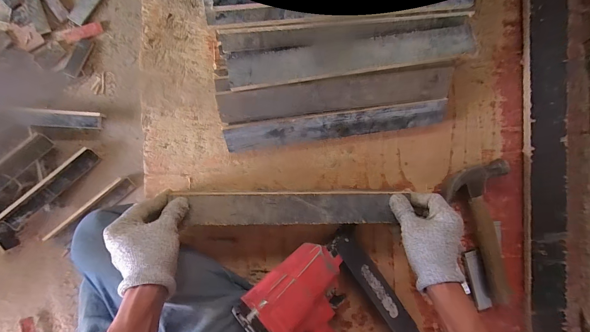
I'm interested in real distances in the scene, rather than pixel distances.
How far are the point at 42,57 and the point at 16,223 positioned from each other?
2.127 ft

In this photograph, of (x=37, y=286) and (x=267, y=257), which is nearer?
(x=267, y=257)

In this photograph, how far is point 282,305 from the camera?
34.5 centimetres

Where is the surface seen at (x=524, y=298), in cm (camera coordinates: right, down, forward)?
(42.5, 24.5, 48.5)

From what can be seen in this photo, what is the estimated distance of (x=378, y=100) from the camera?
41.8cm

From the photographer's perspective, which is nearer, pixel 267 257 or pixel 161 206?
pixel 161 206

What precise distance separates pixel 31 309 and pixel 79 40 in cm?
114.3

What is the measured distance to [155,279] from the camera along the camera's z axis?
0.302 metres

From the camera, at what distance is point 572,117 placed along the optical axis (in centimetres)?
48.5

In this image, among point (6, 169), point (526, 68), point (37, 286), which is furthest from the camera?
point (37, 286)

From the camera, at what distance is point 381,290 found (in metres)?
0.442

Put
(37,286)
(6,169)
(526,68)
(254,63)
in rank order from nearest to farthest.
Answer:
(254,63)
(526,68)
(6,169)
(37,286)

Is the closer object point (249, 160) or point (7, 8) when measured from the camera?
point (249, 160)

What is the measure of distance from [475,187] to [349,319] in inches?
12.71

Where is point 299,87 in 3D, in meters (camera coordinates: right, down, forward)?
(0.007, -0.118, 0.394)

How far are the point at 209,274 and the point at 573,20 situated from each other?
0.756m

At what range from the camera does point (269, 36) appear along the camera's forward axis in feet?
1.268

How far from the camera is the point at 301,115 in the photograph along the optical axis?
0.420m

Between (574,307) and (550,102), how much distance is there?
0.412 m

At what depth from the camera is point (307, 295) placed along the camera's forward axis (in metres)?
0.363

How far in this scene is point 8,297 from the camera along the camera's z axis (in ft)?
3.624

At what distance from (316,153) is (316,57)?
156 mm

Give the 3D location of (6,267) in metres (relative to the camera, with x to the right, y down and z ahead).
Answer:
(-1.172, 0.412, 1.066)
